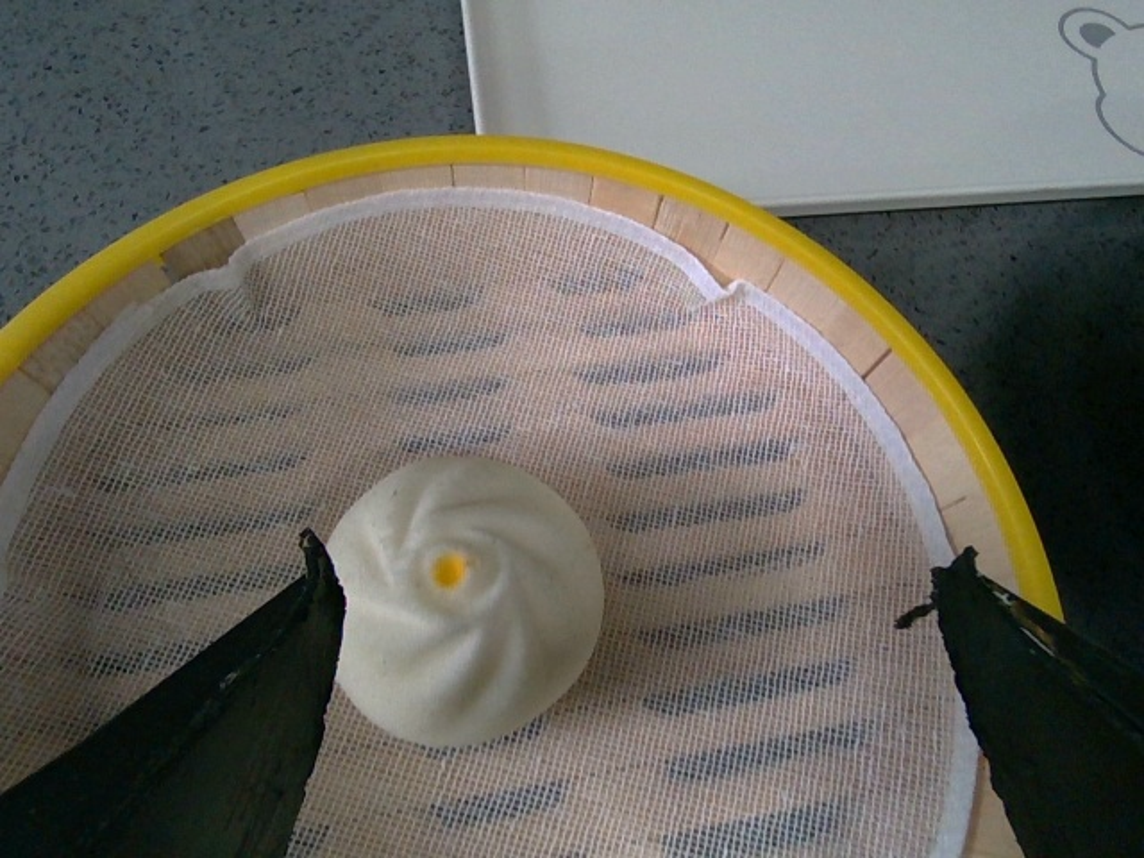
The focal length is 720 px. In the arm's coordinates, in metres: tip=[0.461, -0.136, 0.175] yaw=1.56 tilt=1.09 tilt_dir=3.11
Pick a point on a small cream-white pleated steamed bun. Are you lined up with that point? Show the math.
Small cream-white pleated steamed bun: pixel (467, 563)
Spot straight below the gripper: (595, 689)
Gap right in the image ≈ -0.026 m
Gap up in the image ≈ 0.012 m
Image right, in the arm's axes = (cos(yaw), sin(yaw)) = (cos(1.56), sin(1.56)) = (0.011, 1.000)
Image up, in the arm's axes = (-sin(yaw), cos(yaw)) = (-1.000, 0.011)
Move = gap right × image right + gap up × image up = -0.026 × (0.011, 1.000) + 0.012 × (-1.000, 0.011) = (-0.012, -0.026) m
Goal = tip + move = (0.461, -0.136) + (-0.012, -0.026) = (0.449, -0.162) m
Distance to move = √((-0.012)² + (-0.026)²) = 0.029 m
Lined up (within 0.02 m)? 0.029 ≥ 0.02, so no
